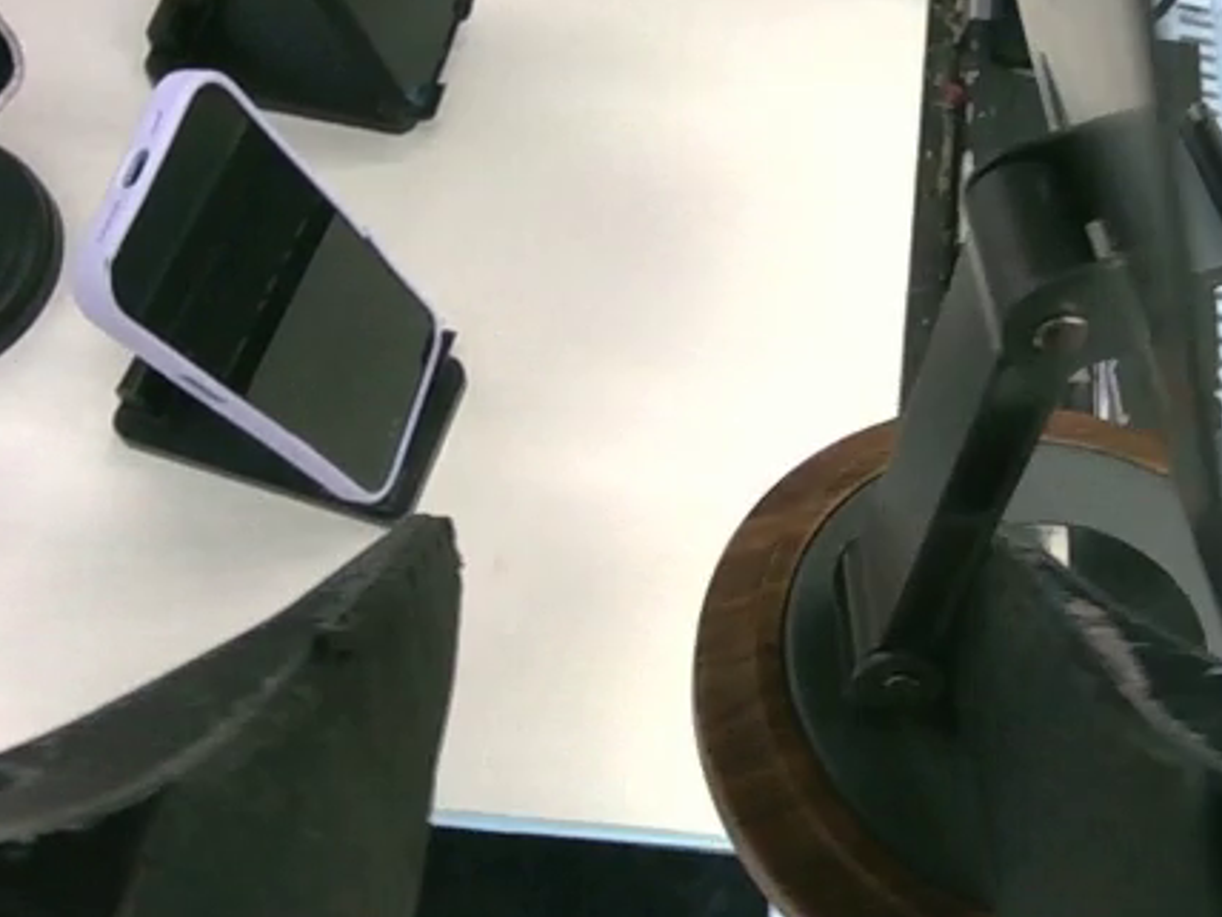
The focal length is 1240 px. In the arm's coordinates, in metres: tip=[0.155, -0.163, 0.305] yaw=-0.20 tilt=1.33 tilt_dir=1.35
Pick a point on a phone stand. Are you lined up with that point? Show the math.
Phone stand: at (266, 24)
Going straight down, the gripper lands at: (655, 819)
Offset right in the picture ≈ -0.164 m
Offset up in the picture ≈ 0.309 m
Picture right, in the arm's axes = (cos(yaw), sin(yaw)) = (cos(-0.20), sin(-0.20)) = (0.980, -0.199)
Picture up, in the arm's axes = (-sin(yaw), cos(yaw)) = (0.199, 0.980)
Move = offset right · picture right + offset up · picture up = -0.164 · (0.980, -0.199) + 0.309 · (0.199, 0.980) = (-0.099, 0.335) m
New position = tip + move = (0.155, -0.163) + (-0.099, 0.335) = (0.056, 0.172) m
Length of the move = √((-0.099)² + 0.335²) = 0.349 m
Lined up (within 0.02 m)? 0.349 ≥ 0.02, so no
